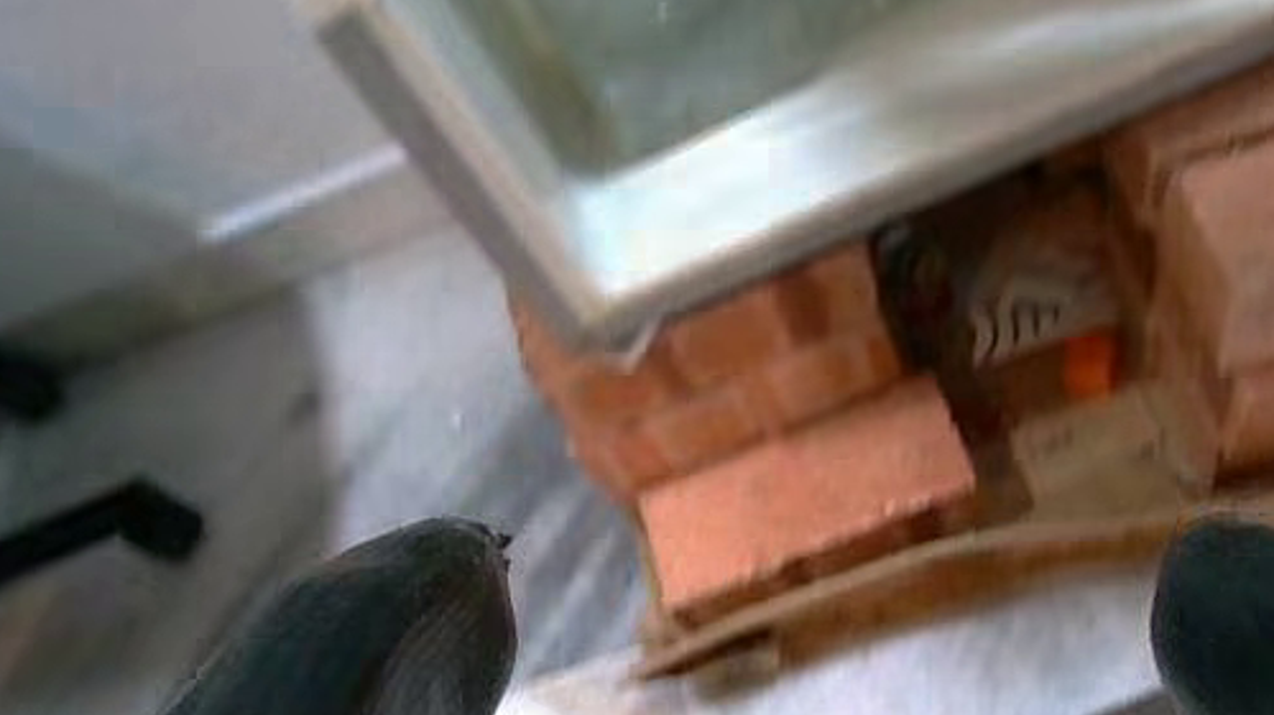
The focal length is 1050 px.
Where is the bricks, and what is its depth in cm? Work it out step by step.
Pixel: (795, 501)
Endpoints: (654, 566), (961, 440)
Apparent span = sqrt((961 - 654)^2 + (566 - 440)^2) = 332 px
Physical span: about 20.3 cm
Distance = focal length * physical span / apparent span = 1050 * 20.3 / 332 = 64.2 cm
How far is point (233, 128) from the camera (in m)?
0.859
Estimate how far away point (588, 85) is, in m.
0.519
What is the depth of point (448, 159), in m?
0.428
